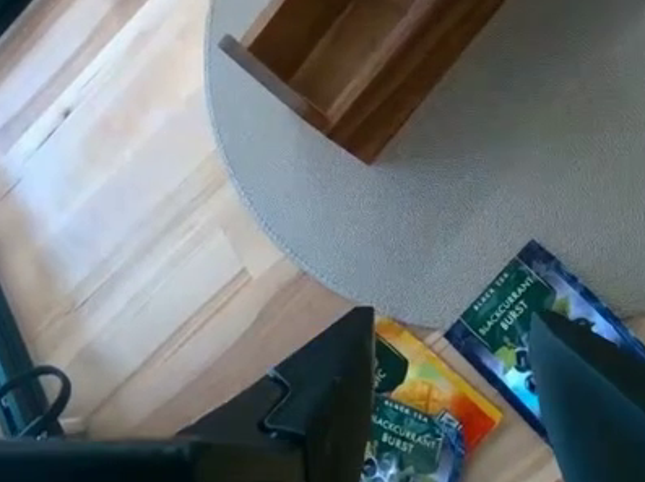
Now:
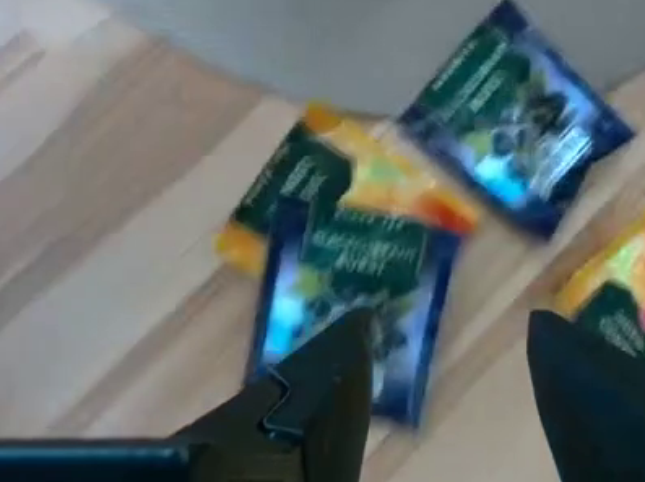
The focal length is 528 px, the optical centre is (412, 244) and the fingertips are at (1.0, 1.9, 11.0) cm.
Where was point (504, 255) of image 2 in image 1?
[523, 458]
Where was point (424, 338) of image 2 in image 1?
out of view
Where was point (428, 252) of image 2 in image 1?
[446, 443]
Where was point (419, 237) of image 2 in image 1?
[440, 429]
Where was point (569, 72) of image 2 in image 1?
[594, 299]
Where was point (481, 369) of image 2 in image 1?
out of view
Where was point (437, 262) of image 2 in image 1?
[454, 454]
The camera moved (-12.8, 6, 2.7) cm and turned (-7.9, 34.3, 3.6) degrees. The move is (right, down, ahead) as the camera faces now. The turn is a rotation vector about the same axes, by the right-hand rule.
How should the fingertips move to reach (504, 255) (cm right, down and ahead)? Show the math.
Match in image 1: (523, 458)
Lens distortion: small
Corrected for the turn = (523, 458) rotated by (7.9, -34.3, -3.6) degrees = (208, 387)
Shift in x = 208 - 504 = -296 px
Pixels from centre = 208 - 412 = -204 px
Depth = (focal length * move right - pixels from centre * move ahead) / shift = (528 * (-12.8) - (-204) * 2.7) / (-296) = (-6758.4 - (-550.8)) / (-296) = -6207.6 / (-296) = 21.0 cm
Right of the camera = (x - centre x) * depth / focal length = (504 - 412) * 21.0 / 528 = 3.7 cm
Down from the camera = (y - centre y) * depth / focal length = (255 - 244) * 21.0 / 528 = 0.4 cm
From the fingertips = (right, down, depth) - fingertips = (3.7, 0.4, 21.0) - (1.0, 1.9, 11.0) = (2.7, -1.5, 10.0) cm
Between the fingers? no
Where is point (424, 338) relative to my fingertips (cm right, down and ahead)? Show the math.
Match in image 1: out of view, so can't triangulate
Depth ≈ 19.5 cm
Right of the camera = (x - centre x) * depth / focal length = (424 - 412) * 19.5 / 528 = 0.4 cm
Down from the camera = (y - centre y) * depth / focal length = (338 - 244) * 19.5 / 528 = 3.5 cm
From the fingertips = (right, down, depth) - fingertips = (0.4, 3.5, 19.5) - (1.0, 1.9, 11.0) = (-0.6, 1.6, 8.5) cm
Between the fingers? no
